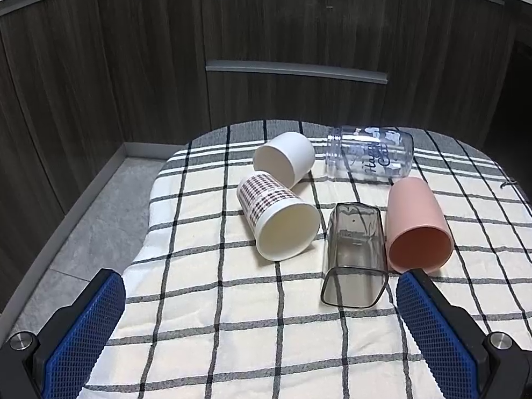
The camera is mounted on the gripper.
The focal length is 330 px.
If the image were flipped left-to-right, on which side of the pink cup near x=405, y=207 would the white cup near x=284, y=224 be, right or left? Right.
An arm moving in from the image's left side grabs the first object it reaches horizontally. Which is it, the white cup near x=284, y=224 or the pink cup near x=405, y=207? The white cup.
